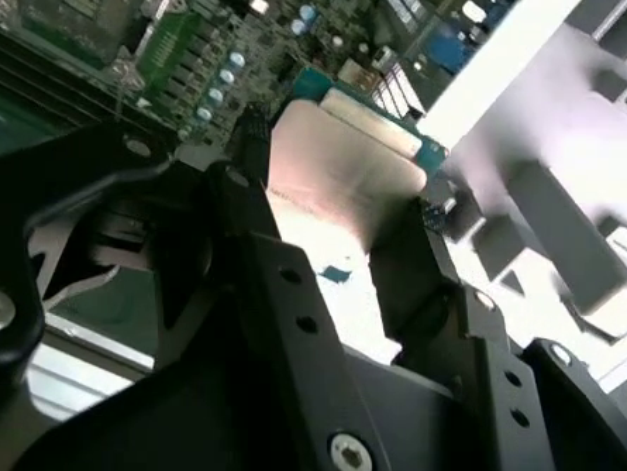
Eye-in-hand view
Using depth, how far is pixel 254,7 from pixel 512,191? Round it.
About 22 cm.
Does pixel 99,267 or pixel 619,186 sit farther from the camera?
Pixel 619,186.
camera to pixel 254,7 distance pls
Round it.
About 30 cm.
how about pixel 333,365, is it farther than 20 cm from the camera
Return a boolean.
False
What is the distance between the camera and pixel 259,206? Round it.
About 10 cm.
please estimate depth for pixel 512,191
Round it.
About 40 cm.
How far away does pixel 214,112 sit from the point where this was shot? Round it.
About 35 cm.
